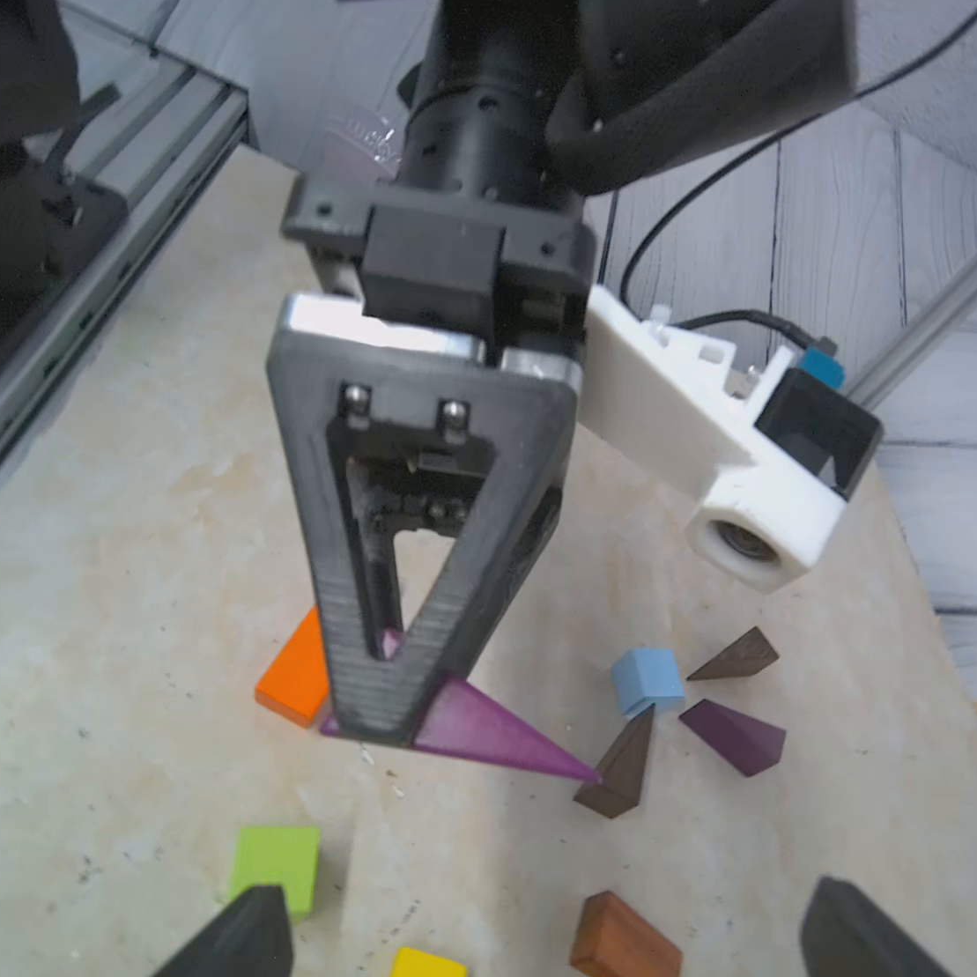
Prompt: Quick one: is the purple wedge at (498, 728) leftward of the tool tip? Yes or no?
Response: yes

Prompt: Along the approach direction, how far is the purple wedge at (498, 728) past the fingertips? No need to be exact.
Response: 4 centimeters

